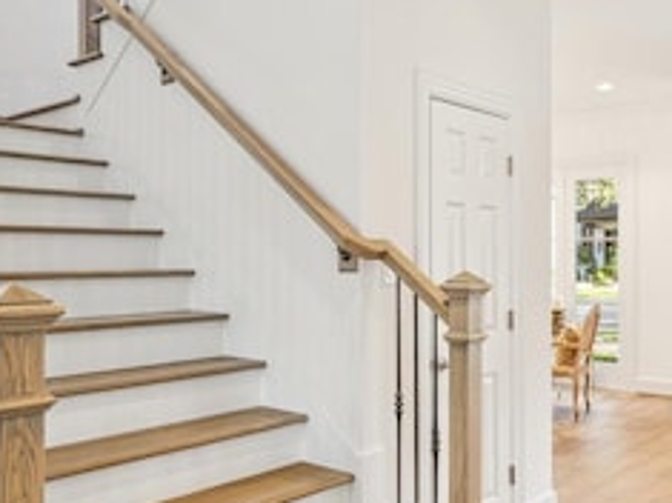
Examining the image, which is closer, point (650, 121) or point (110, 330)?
point (110, 330)

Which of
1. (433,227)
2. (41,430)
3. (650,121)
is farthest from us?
(650,121)

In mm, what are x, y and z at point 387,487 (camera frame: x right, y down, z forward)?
(218, 896, 2961)

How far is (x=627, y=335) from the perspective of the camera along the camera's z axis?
7.52m

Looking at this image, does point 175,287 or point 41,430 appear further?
point 175,287

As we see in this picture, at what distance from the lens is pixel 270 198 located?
10.8ft

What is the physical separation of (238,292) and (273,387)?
0.46m

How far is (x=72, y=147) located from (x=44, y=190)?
0.69 meters

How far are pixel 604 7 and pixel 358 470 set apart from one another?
11.4 ft

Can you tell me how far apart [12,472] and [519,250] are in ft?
8.44

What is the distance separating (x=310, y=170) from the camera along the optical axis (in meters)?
3.09

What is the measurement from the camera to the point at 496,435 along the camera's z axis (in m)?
3.47

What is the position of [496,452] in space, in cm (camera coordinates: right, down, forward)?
(75, 92, 347)

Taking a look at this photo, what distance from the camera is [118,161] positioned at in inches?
164

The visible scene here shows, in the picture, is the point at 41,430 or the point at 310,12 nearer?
the point at 41,430

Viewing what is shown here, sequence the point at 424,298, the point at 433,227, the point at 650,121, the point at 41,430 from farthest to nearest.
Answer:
the point at 650,121 > the point at 433,227 > the point at 424,298 > the point at 41,430

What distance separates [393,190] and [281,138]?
53 cm

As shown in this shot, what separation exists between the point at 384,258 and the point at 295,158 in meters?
0.64

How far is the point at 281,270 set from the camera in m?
3.22

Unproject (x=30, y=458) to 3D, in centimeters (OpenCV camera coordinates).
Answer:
(-58, 40, 162)

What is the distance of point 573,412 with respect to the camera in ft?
21.2

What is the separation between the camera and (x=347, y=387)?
2.94 m

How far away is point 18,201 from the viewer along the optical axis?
3697 millimetres
